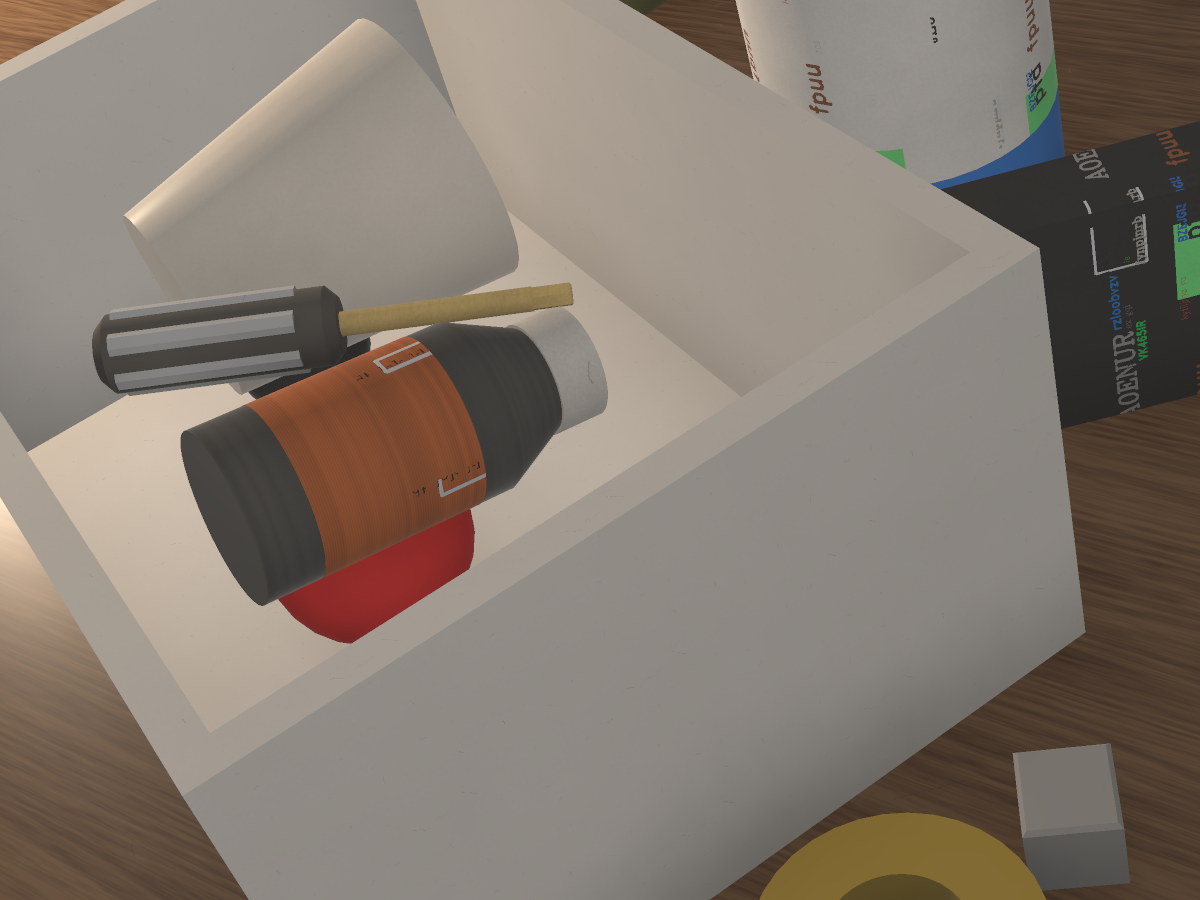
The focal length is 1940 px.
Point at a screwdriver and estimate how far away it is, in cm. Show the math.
Position in the image: (269, 333)
Edges: (93, 356), (572, 293)
Span in pixels = √((572 − 93)² + (356 − 293)²) = 483 px
True span ≈ 12.0 cm
Distance from the camera = focal length × true span / span in pixels = 1940 × 12.0 / 483 = 48.2 cm
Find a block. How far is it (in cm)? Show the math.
Position in the image: (1071, 817)
Edges: (1063, 748), (1079, 886)
Span in pixels = √((1079 − 1063)² + (886 − 748)²) = 139 px
True span ≈ 3.0 cm
Distance from the camera = focal length × true span / span in pixels = 1940 × 3.0 / 139 = 41.9 cm
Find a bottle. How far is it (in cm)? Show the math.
Position in the image: (386, 445)
Edges: (207, 526), (594, 346)
Span in pixels = √((594 − 207)² + (526 − 346)²) = 427 px
True span ≈ 10.4 cm
Distance from the camera = focal length × true span / span in pixels = 1940 × 10.4 / 427 = 47.3 cm
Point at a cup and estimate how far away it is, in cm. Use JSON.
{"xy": [333, 192], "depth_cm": 51.7}
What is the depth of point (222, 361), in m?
0.483
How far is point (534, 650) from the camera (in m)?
0.374
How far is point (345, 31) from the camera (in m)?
0.546
